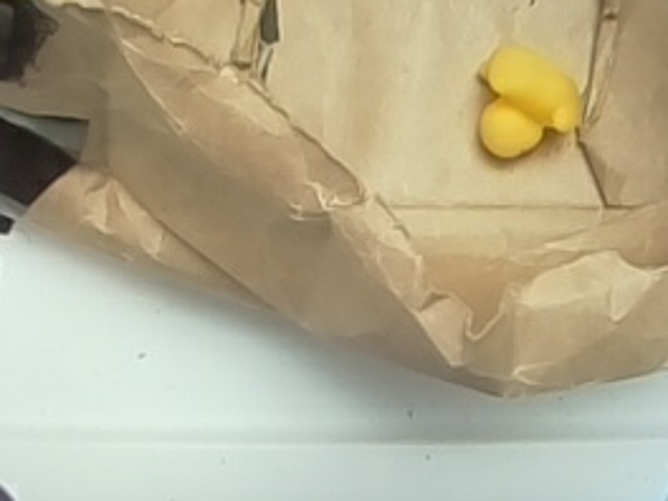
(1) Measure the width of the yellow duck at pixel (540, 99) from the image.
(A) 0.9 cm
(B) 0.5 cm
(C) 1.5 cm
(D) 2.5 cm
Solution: D
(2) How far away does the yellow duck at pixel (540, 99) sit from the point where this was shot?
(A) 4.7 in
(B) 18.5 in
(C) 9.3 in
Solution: C
